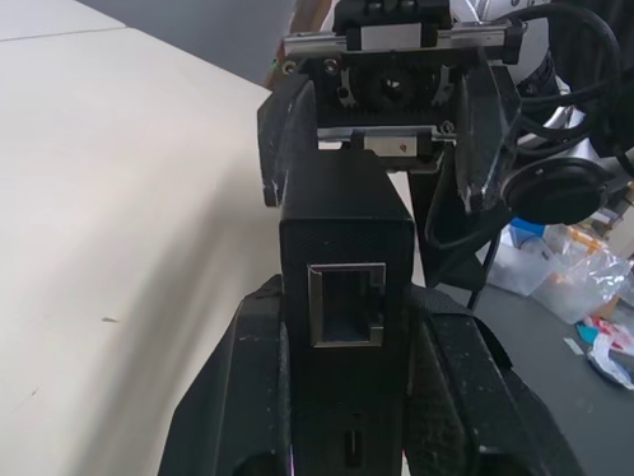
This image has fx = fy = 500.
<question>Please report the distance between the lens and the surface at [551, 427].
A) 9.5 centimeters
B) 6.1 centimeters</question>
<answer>B) 6.1 centimeters</answer>
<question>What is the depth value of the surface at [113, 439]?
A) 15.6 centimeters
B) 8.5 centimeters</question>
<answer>A) 15.6 centimeters</answer>
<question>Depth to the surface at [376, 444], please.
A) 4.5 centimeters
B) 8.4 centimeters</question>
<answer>B) 8.4 centimeters</answer>
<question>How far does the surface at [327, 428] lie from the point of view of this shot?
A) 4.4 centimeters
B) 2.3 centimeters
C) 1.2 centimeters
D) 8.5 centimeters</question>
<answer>D) 8.5 centimeters</answer>
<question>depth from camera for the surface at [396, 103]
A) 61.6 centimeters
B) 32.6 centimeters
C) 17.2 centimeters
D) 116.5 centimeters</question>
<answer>C) 17.2 centimeters</answer>
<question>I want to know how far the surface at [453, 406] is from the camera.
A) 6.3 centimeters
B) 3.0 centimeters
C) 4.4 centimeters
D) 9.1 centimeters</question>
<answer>A) 6.3 centimeters</answer>
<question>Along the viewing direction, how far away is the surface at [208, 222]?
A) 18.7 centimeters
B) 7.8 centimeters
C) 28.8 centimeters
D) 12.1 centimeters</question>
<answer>C) 28.8 centimeters</answer>
